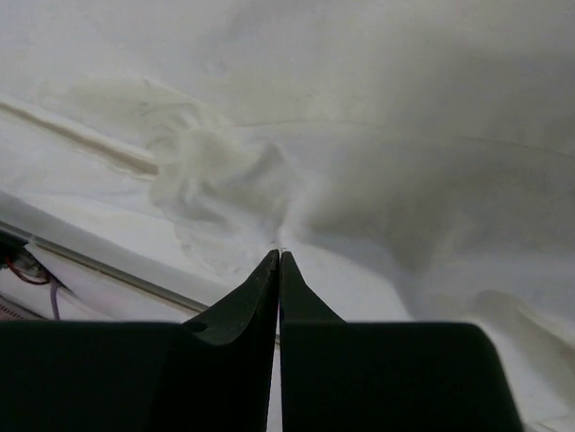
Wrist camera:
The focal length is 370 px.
(1) What's the depth to pixel 264,271? Reply in plain English.
Solution: Measured from the camera, pixel 264,271 is 11.9 centimetres away.
(2) Pick the farther one: pixel 192,75 or pixel 0,262. Reply in plain English.
Solution: From the camera's viewpoint, the farther of pixel 192,75 and pixel 0,262 is pixel 0,262.
(3) Give the depth of pixel 222,206 relative to the camera. Reply in plain English.
Solution: Pixel 222,206 lies at roughly 14.6 centimetres from the camera.
